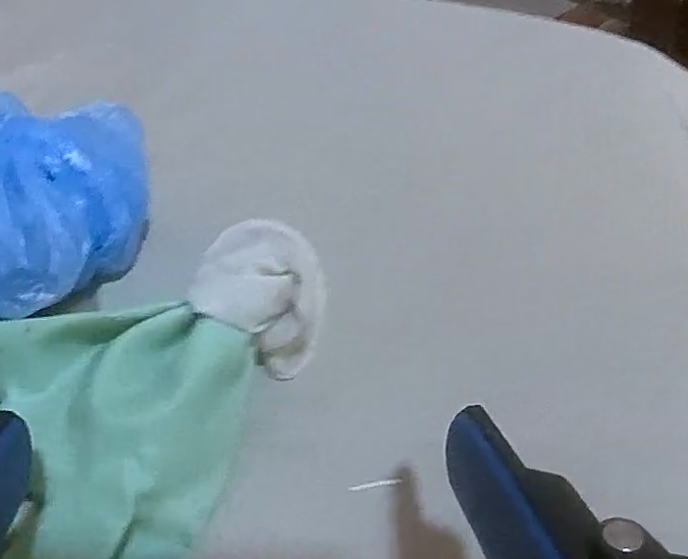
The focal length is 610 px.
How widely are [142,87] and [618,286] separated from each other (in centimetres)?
23.2

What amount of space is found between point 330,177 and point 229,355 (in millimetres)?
106

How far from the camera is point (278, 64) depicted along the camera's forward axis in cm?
29.0

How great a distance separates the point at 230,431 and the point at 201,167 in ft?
0.409

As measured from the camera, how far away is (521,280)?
0.196m

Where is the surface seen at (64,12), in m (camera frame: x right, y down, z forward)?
(-0.188, -0.186, 0.355)

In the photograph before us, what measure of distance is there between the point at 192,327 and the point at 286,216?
0.261 ft

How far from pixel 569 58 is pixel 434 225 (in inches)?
6.88

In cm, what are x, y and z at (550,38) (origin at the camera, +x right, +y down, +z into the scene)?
(12.8, -14.0, 32.6)

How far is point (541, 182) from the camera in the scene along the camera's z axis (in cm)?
23.1

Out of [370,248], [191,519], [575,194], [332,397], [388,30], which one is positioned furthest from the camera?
[388,30]

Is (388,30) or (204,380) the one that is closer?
(204,380)

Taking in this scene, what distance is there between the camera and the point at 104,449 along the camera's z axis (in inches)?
4.87

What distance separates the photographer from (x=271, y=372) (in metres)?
0.166

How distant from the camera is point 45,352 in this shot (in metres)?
0.136

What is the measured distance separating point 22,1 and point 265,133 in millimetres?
291

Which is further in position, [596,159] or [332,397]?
[596,159]

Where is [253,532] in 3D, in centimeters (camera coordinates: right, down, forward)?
(-2.0, 6.1, 13.6)

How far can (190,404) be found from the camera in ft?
0.438

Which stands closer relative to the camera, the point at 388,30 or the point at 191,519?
the point at 191,519

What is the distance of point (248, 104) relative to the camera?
10.37 inches

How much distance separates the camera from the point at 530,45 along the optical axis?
31.9cm

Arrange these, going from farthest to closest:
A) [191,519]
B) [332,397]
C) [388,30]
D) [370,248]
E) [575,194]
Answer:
[388,30] > [575,194] > [370,248] > [332,397] > [191,519]
